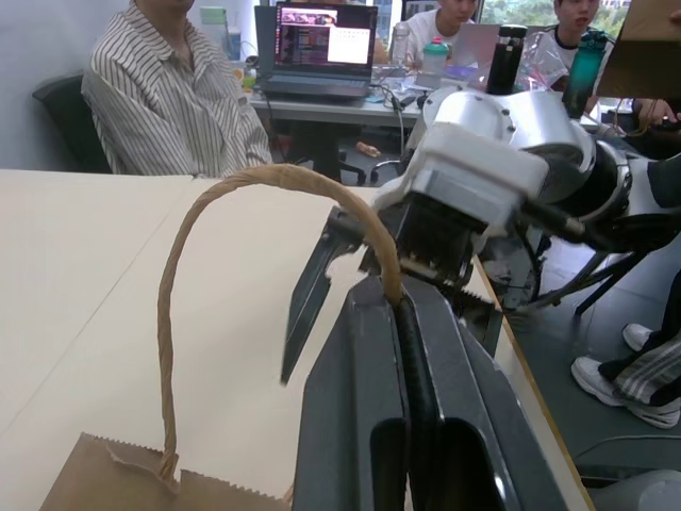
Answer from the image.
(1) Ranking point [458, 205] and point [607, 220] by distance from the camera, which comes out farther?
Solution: point [607, 220]
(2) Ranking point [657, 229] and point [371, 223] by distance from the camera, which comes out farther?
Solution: point [657, 229]
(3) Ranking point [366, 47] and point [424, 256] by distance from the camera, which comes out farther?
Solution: point [366, 47]
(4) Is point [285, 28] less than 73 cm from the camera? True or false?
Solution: false
